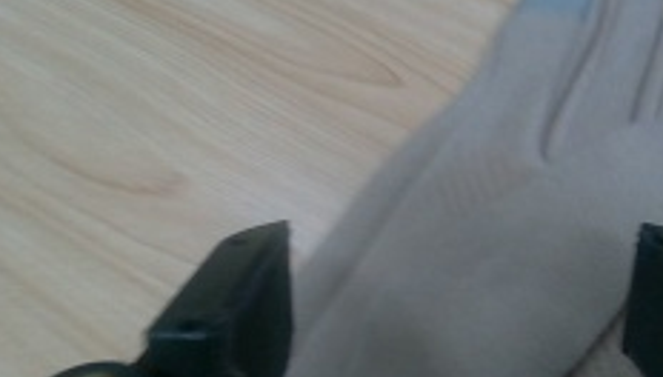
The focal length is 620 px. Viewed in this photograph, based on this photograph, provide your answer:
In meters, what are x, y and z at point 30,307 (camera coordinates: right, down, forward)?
(-0.067, 0.027, 0.145)

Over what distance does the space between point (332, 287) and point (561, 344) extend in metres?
0.045

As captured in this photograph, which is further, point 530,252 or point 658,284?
point 530,252

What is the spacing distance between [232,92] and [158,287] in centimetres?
6.2

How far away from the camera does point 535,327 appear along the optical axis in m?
0.099

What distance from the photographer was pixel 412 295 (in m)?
0.106

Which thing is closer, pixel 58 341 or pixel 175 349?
pixel 175 349

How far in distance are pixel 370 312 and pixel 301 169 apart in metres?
0.062

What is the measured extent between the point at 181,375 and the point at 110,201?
0.105 m

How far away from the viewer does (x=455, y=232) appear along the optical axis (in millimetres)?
116

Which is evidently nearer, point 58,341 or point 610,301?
point 610,301

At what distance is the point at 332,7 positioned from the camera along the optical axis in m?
0.201

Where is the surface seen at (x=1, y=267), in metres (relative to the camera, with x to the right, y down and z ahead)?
(-0.077, 0.019, 0.153)

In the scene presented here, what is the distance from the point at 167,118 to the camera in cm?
17.8

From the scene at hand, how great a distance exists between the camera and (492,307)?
0.101 meters

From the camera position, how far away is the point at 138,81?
0.618ft

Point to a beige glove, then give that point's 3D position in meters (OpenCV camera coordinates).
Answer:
(510,287), at (0.031, 0.017, 0.103)

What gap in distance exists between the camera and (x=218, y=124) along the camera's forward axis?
6.88 inches
